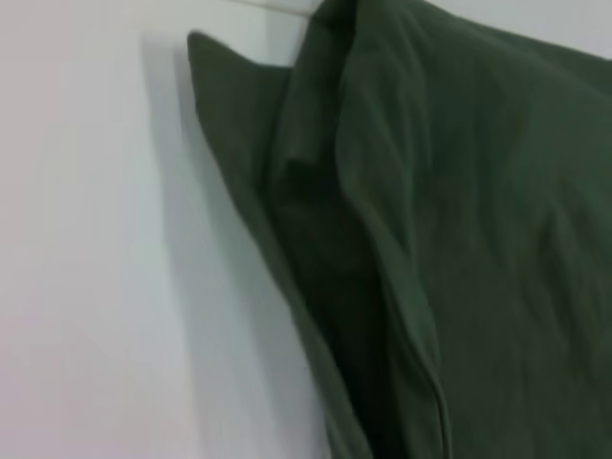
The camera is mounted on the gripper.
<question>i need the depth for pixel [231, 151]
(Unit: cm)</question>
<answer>Approx. 24.2 centimeters.</answer>
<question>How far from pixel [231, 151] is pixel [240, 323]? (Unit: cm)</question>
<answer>Approx. 7.2 centimeters.</answer>
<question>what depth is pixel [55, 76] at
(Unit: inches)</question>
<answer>Approx. 9.1 inches.</answer>
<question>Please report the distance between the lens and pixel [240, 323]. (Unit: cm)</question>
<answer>Approx. 22.0 centimeters.</answer>
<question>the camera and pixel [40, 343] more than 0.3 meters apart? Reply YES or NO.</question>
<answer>NO.</answer>
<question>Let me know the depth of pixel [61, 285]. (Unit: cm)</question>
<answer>Approx. 20.2 centimeters.</answer>
